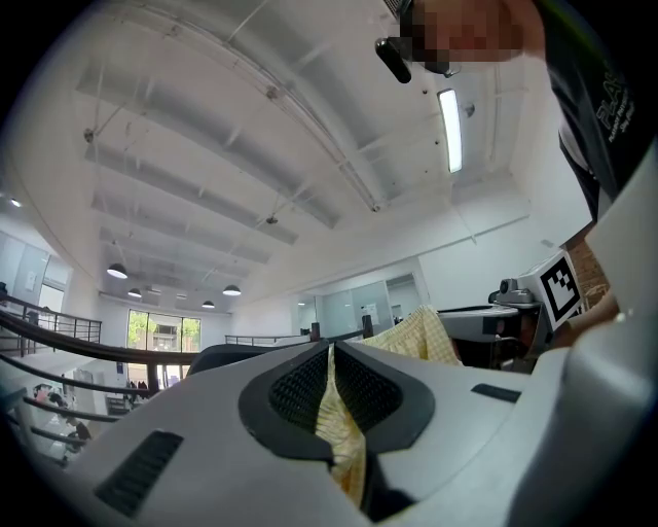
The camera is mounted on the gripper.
**Question:** Which object has the greater depth, the surface at (356, 241) or the surface at (348, 313)?
**Answer:** surface at (348, 313)

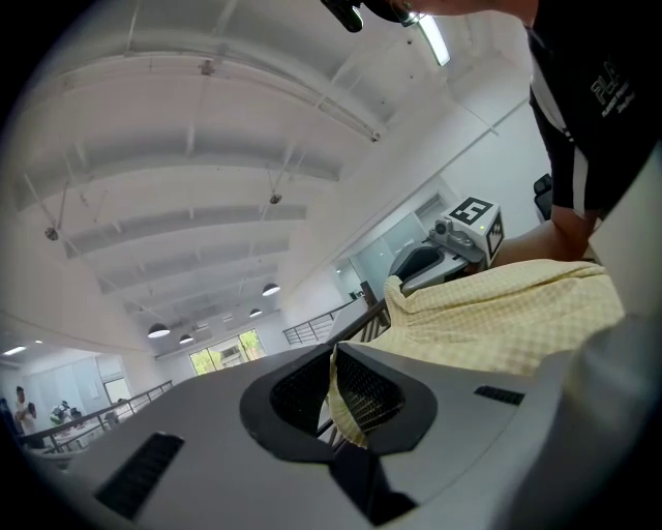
**Question:** Which object has the greater depth, the surface at (272, 187) or the surface at (338, 293)?
**Answer:** surface at (338, 293)

